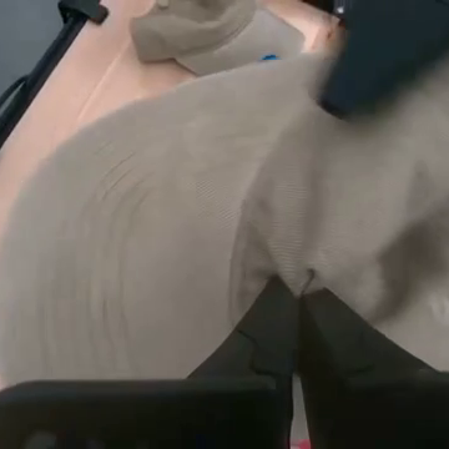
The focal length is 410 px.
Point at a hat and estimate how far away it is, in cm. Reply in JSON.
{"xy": [218, 35], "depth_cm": 50.1}
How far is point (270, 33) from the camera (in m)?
0.52
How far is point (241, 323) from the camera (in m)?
0.08
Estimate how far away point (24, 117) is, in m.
0.48
